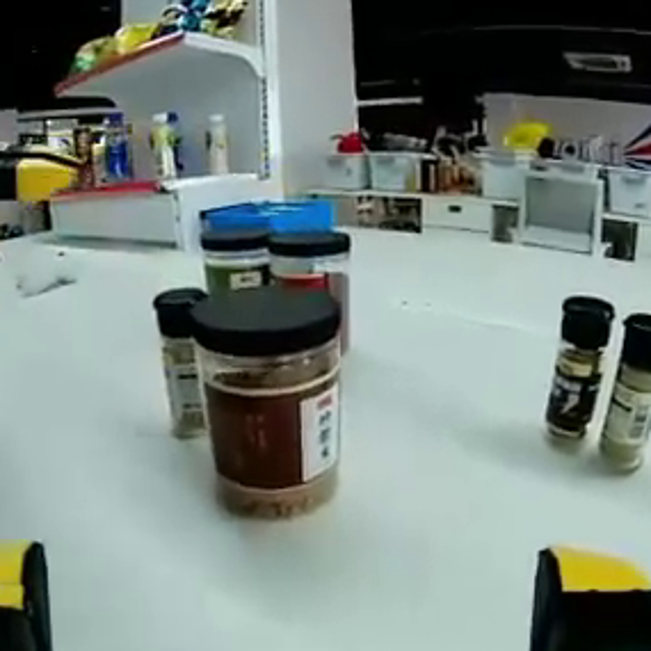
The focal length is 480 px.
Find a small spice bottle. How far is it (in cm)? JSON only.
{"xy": [585, 314], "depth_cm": 28.3}
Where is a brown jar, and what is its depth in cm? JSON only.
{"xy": [266, 341], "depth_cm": 23.5}
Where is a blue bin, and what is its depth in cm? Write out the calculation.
Position in the image: (311, 215)
Edges: (204, 215), (332, 215)
Span in pixels = 332 - 204 = 128 px
Actual span ~ 31.6 cm
Depth = focal length * actual span / span in pixels = 480 * 31.6 / 128 = 118.5 cm
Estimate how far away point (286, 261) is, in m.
0.466
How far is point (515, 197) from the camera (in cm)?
221.5
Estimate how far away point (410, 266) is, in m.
0.885
